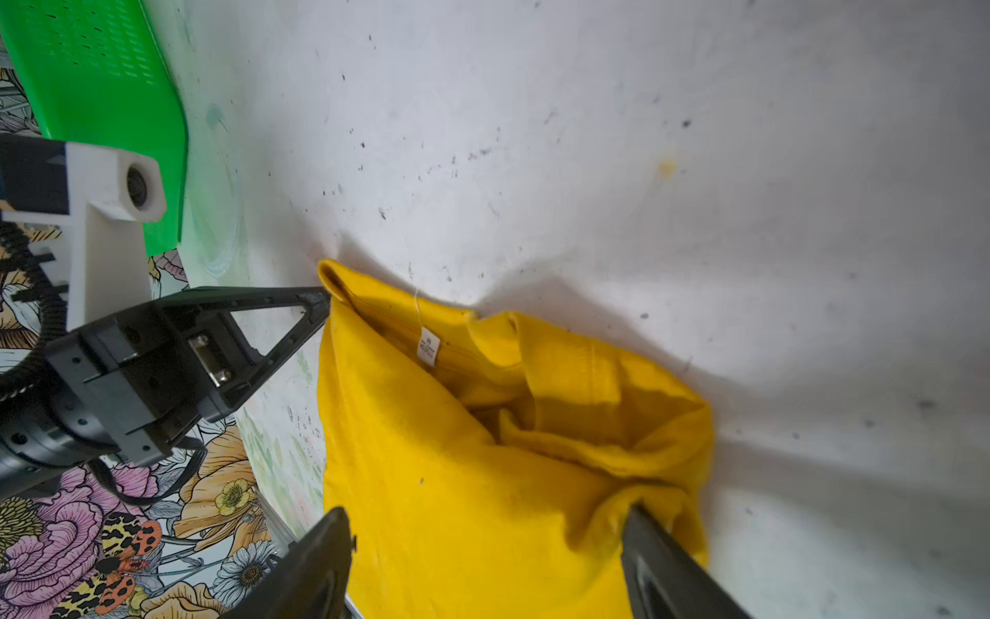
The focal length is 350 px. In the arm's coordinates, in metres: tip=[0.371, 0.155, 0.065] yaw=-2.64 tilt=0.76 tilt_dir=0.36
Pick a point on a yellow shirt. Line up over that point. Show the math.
Yellow shirt: at (493, 456)
Where the gripper would land: (519, 488)
Error right in the image ≈ -0.014 m
Error up in the image ≈ 0.001 m
Image right, in the arm's axes = (cos(yaw), sin(yaw)) = (cos(-2.64), sin(-2.64)) = (-0.877, -0.481)
Image up, in the arm's axes = (-sin(yaw), cos(yaw)) = (0.481, -0.877)
Move = error right × image right + error up × image up = -0.014 × (-0.877, -0.481) + 0.001 × (0.481, -0.877) = (0.013, 0.006) m
New position = tip + move = (0.371, 0.155) + (0.013, 0.006) = (0.384, 0.161) m
Length of the move = √(0.013² + 0.006²) = 0.014 m
Lined up already (within 0.02 m)? 0.014 < 0.02, so yes
